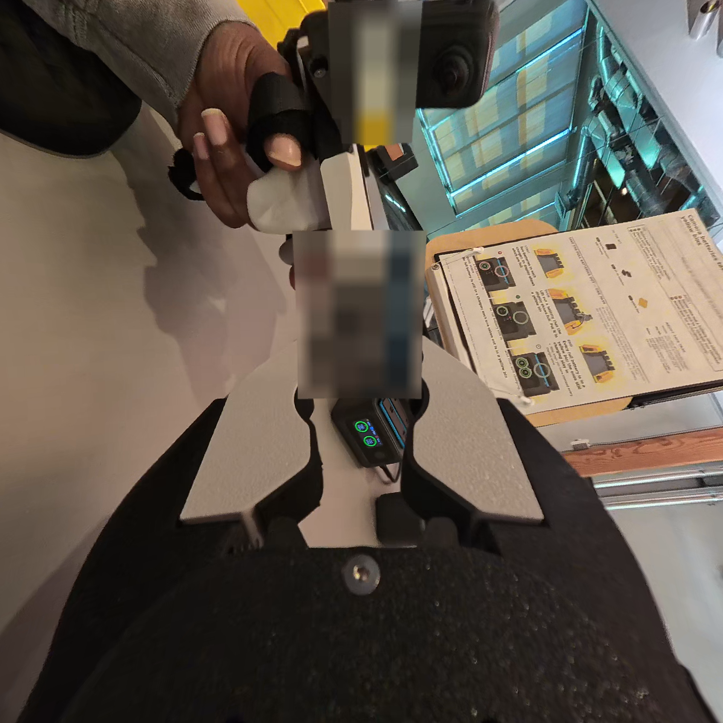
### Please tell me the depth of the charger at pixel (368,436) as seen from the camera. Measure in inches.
Around 11.3 in.

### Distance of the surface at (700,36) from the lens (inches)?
About 89.6 in.

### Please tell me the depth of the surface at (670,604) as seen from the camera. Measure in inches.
The depth is 128.5 in.

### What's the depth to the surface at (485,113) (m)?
About 4.363 m from the camera.

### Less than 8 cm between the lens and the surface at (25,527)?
no

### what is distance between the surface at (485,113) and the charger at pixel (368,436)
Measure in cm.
About 574.2 cm, straight-line.

